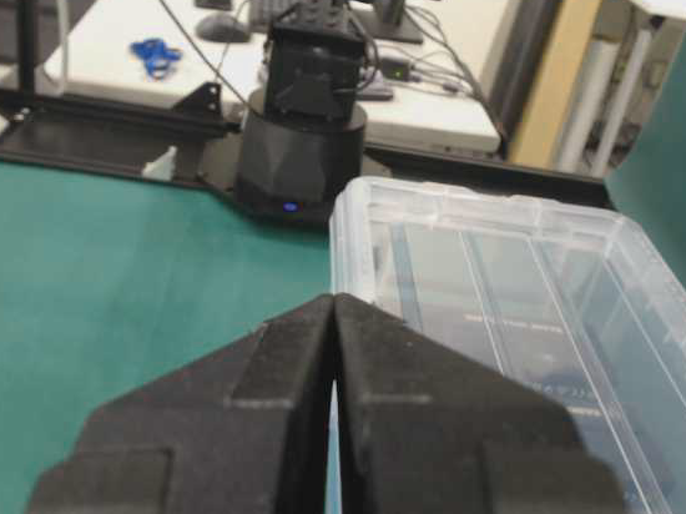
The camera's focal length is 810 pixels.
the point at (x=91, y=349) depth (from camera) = 0.59 m
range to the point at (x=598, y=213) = 0.51 m
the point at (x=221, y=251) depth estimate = 0.75 m
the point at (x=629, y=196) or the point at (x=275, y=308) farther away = the point at (x=629, y=196)
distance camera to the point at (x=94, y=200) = 0.79 m
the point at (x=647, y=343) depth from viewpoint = 0.46 m
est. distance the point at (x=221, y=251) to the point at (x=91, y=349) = 0.19 m
